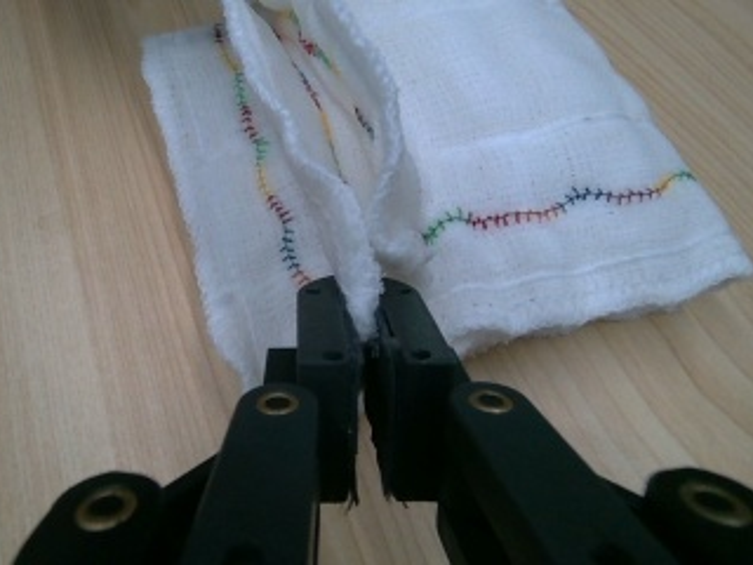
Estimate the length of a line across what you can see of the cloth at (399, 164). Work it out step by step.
Actual span ≈ 13.4 cm
Edges: (185, 213), (647, 109)
Span in pixels = √((647 − 185)² + (213 − 109)²) = 474 px
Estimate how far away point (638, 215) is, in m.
0.13
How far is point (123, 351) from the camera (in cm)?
13.3
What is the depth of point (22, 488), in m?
0.12
